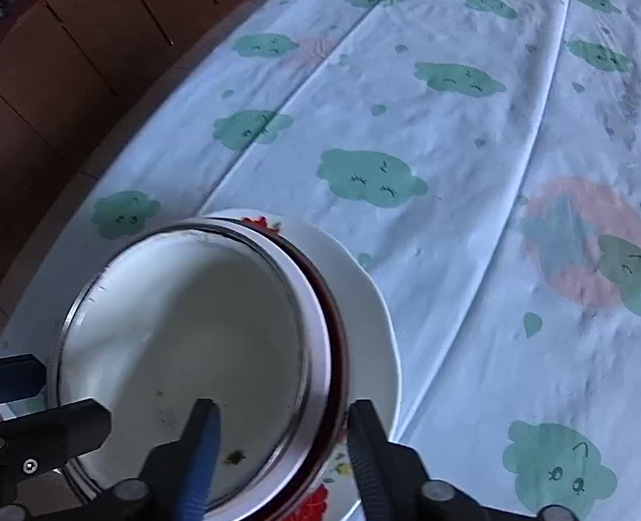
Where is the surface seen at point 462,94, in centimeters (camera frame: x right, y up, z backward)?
(10.7, 12.5, -28.2)

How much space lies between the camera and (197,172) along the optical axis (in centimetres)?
29.7

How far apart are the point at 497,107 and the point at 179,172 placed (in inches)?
9.54

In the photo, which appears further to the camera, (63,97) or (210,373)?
(63,97)

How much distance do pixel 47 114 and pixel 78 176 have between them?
1.133 feet

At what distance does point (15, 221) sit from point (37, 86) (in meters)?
0.602

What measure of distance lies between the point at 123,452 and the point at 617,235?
288 millimetres

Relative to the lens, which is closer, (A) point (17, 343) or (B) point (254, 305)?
(B) point (254, 305)

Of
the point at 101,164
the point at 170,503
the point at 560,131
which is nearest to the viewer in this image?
the point at 170,503

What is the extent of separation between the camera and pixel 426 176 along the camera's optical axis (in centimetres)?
25.3

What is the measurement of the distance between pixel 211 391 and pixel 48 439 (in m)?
0.083

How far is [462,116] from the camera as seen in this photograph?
0.271 meters

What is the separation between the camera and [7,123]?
1276 millimetres

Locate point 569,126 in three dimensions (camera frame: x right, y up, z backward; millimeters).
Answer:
(181, 100, -251)

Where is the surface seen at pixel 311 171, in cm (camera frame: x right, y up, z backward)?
(-0.6, 5.9, -27.3)

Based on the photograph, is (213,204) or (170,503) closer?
(170,503)

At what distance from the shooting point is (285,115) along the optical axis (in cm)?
30.5

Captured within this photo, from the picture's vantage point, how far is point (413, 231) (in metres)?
0.236

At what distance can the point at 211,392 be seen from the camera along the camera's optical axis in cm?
17.2

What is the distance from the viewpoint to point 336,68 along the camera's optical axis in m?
0.322

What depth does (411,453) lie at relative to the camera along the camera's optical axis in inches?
3.51

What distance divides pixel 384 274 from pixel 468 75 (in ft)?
0.613

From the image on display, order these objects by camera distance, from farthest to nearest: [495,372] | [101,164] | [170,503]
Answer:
[101,164] > [495,372] > [170,503]
